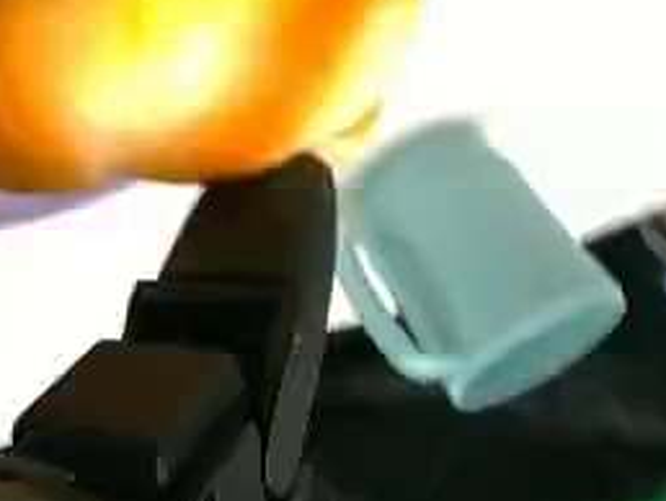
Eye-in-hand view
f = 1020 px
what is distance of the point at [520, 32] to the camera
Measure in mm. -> 402 millimetres
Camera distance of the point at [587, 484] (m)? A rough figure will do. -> 0.96 metres
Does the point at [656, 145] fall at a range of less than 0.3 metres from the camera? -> no
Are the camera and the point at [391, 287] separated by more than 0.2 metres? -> yes
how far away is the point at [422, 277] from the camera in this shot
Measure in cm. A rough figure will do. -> 41 centimetres
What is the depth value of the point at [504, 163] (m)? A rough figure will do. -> 0.43 metres
